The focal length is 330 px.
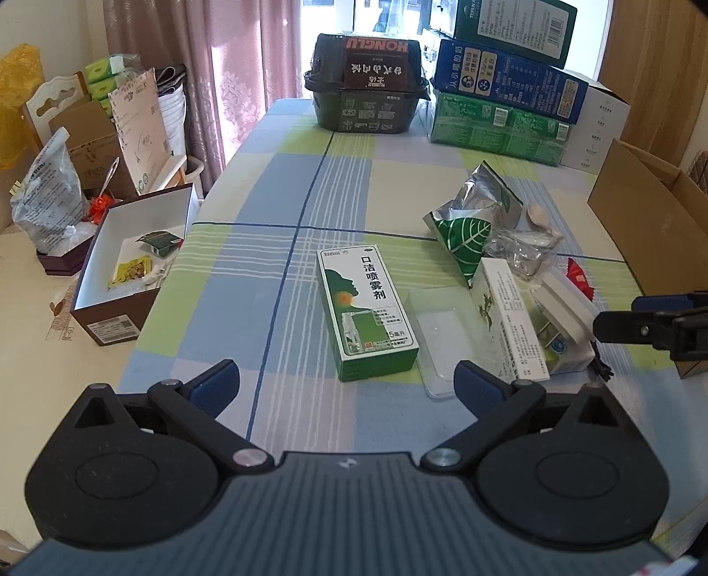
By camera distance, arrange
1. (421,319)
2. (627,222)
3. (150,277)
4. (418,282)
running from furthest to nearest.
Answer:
1. (150,277)
2. (627,222)
3. (418,282)
4. (421,319)

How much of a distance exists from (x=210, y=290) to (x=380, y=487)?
0.893ft

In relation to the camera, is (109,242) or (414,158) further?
(109,242)

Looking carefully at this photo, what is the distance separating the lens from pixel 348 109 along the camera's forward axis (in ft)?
1.577

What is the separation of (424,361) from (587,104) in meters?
0.568

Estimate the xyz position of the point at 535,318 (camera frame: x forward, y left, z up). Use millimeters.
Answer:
(252, -162, -30)

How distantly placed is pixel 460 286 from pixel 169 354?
270mm

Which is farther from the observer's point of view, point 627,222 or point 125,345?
point 125,345

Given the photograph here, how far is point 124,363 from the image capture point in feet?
1.640

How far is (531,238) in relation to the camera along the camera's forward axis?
27.9 cm

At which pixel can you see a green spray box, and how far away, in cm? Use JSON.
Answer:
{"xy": [365, 310], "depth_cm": 24.3}

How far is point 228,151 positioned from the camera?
151.1 centimetres

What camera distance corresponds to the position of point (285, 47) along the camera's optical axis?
3.783 feet

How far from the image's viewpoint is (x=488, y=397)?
0.342 ft

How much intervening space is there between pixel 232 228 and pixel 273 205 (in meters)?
0.059

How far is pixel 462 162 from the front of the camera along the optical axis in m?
0.478

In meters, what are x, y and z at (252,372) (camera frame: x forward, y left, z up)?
(0.237, 0.072, -0.066)

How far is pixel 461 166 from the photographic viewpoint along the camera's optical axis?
0.470 metres
